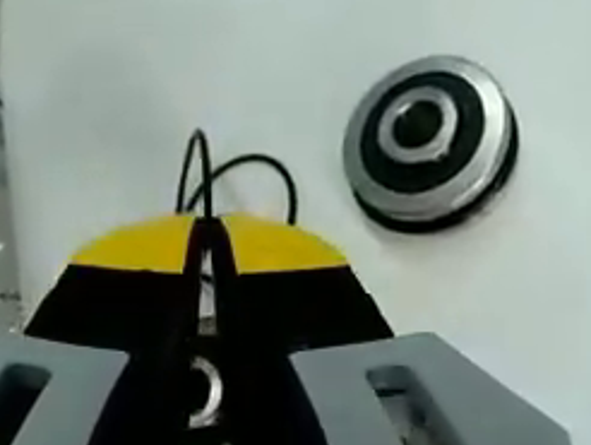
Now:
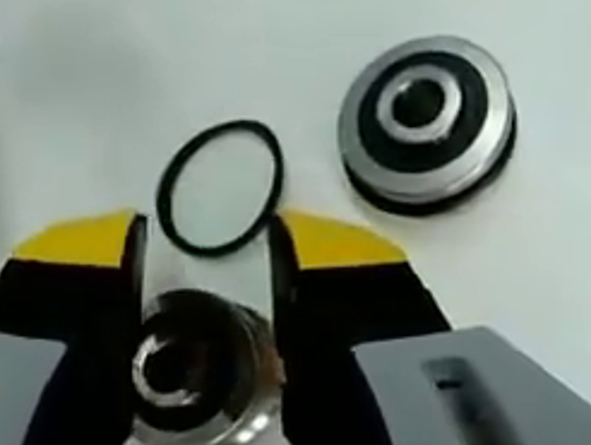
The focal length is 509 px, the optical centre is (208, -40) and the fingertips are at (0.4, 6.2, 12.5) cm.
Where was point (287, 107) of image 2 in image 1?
[295, 135]
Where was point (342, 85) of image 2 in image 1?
[345, 111]
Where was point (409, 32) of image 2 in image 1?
[405, 55]
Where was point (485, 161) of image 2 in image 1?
[486, 175]
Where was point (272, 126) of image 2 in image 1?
[282, 157]
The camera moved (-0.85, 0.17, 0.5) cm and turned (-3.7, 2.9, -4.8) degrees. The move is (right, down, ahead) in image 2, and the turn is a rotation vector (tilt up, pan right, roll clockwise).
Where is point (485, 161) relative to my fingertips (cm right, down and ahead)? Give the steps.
Same point in image 1: (486, 175)
Lens distortion: too large to triangulate
Estimated depth ~ 8.9 cm
Right of the camera ~ 5.8 cm
Down from the camera ~ 4.2 cm
From the fingertips = (right, down, depth) - fingertips = (5.8, 4.2, 8.9) - (0.4, 6.2, 12.5) = (5.4, -2.0, -3.6) cm
Between the fingers? no
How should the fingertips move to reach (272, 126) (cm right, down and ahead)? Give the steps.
Same point in image 1: (282, 157)
Lens distortion: large, but it has little effect on this depth
Corrected for the turn = (282, 157) rotated by (3.7, -2.9, 4.8) degrees = (240, 123)
Disparity in x = 240 - 272 = -32 px
Pixels from centre = 240 - 208 = 32 px
Depth = (focal length * move right - pixels from centre * move ahead) / disparity = (509 * (-0.85) - 32 * 0.5) / (-32) = (-432.65 - 16) / (-32) = -448.65 / (-32) = 14.0 cm
Right of the camera ~ 1.9 cm
Down from the camera ~ 4.8 cm
From the fingertips = (right, down, depth) - fingertips = (1.9, 4.8, 14.0) - (0.4, 6.2, 12.5) = (1.5, -1.4, 1.5) cm
Between the fingers? maybe
